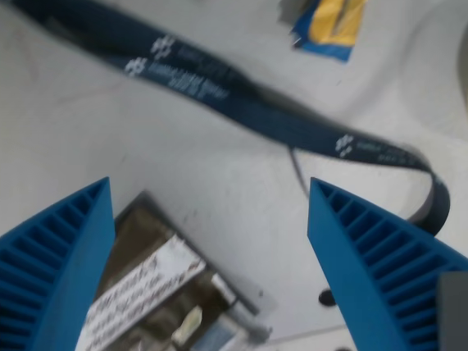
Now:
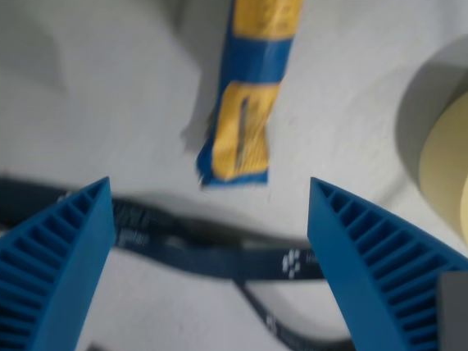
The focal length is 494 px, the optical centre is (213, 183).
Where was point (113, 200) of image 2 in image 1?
[203, 53]
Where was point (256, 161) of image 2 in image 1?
[348, 34]
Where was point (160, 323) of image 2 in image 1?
[210, 183]
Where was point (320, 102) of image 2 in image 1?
[407, 1]
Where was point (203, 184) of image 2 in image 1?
[296, 46]
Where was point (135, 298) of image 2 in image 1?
[195, 155]
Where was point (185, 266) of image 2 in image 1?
[254, 126]
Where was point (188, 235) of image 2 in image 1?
[263, 99]
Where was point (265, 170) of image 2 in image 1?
[351, 47]
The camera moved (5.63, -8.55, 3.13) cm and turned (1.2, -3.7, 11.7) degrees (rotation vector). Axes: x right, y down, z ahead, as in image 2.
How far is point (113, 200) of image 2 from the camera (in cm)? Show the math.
Same point in image 1: (203, 53)
Lens distortion: small
Without the rotation = (203, 53) rotated by (-1.2, 3.7, -11.7) degrees = (210, 66)
Parallax in y = 66 - 200 = -134 px
Pixels from centre = 66 - 183 = -117 px
Depth = (focal length * move down - pixels from centre * move ahead) / parallax = (494 * (-8.55) - (-117) * 3.13) / (-134) = (-4223.7 - (-366.21)) / (-134) = -3857.49 / (-134) = 28.8 cm
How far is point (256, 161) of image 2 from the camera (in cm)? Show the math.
Same point in image 1: (348, 34)
Lens distortion: small
Without the rotation = (348, 34) rotated by (-1.2, 3.7, -11.7) degrees = (349, 15)
Parallax in y = 15 - 161 = -146 px
Pixels from centre = 15 - 183 = -168 px
Depth = (focal length * move down - pixels from centre * move ahead) / parallax = (494 * (-8.55) - (-168) * 3.13) / (-146) = (-4223.7 - (-525.84)) / (-146) = -3697.86 / (-146) = 25.3 cm
